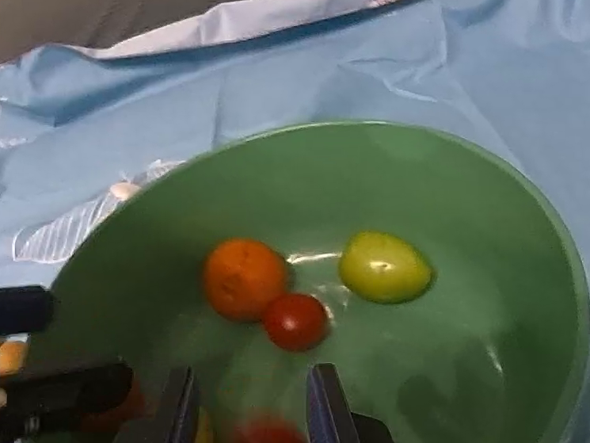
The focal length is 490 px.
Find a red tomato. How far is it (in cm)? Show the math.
Position in the image: (296, 322)
Endpoints: (268, 335), (324, 307)
Apparent span = √((324 − 268)² + (335 − 307)²) = 63 px
True span ≈ 2.9 cm
Depth = focal length × true span ÷ apparent span = 490 × 2.9 ÷ 63 = 22.6 cm
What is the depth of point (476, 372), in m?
0.185
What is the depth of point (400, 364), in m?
0.208
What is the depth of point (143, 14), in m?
0.518
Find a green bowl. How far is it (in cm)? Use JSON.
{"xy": [472, 372], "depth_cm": 18.7}
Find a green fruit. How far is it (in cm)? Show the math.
Position in the image: (379, 265)
Endpoints: (345, 248), (422, 292)
Apparent span = √((422 − 345)² + (292 − 248)²) = 89 px
True span ≈ 4.2 cm
Depth = focal length × true span ÷ apparent span = 490 × 4.2 ÷ 89 = 23.1 cm
